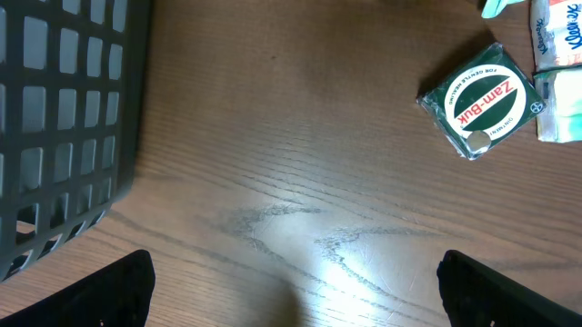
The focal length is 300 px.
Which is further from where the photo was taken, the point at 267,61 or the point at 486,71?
the point at 267,61

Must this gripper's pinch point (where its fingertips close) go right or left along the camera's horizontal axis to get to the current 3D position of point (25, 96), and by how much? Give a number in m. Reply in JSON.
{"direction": "left", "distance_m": 0.144}

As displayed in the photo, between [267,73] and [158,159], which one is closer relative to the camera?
[267,73]

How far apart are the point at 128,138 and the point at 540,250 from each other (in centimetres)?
37.7

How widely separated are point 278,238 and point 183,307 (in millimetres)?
141

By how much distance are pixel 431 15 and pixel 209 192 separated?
249mm

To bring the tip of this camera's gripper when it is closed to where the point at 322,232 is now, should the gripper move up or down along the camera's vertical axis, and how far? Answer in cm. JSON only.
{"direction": "down", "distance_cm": 3.1}

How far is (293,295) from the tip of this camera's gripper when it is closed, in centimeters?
22.5

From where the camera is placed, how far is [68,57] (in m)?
0.181

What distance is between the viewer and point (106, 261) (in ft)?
1.082

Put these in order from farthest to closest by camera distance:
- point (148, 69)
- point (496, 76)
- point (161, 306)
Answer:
point (161, 306), point (148, 69), point (496, 76)

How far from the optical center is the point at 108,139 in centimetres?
24.1

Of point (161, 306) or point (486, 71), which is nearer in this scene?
point (486, 71)

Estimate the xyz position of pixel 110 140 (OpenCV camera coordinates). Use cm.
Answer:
(-15.2, -2.0, 24.3)

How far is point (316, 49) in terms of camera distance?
252mm

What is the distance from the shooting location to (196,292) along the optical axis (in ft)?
1.038

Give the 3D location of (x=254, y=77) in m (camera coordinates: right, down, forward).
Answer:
(-0.035, -0.078, 0.266)

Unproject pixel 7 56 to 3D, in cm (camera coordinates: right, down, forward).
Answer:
(-14.1, -5.3, 14.4)

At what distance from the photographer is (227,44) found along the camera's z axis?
0.265 m

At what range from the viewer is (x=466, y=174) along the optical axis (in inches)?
9.79

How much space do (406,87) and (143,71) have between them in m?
0.240

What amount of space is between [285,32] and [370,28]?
7.2cm

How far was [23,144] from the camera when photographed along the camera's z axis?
162 millimetres

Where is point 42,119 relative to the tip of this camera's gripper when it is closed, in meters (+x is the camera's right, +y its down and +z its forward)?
(-0.146, -0.060, 0.076)

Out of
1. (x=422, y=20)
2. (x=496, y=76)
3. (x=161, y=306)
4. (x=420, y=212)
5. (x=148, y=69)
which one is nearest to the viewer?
(x=496, y=76)

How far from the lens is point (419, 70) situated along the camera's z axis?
24.1 centimetres

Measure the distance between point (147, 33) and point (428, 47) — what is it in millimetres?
249
